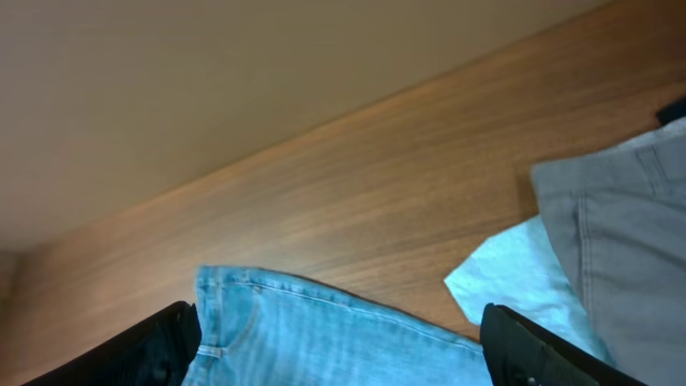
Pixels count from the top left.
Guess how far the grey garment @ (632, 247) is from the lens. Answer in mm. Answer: Its depth is about 299 millimetres.
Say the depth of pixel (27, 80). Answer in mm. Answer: The depth is 395 millimetres.
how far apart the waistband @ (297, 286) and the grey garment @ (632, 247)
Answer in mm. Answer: I get 368 millimetres.
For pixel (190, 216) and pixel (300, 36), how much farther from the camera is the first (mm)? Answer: Pixel (190, 216) sits 220 millimetres further back.
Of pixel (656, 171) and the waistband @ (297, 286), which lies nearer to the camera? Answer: Should be pixel (656, 171).
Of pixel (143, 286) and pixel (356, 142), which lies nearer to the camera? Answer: Going with pixel (356, 142).
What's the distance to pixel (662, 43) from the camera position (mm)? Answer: Somewhere near 388 millimetres.
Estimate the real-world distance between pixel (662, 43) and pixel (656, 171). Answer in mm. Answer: Close to 175 millimetres.
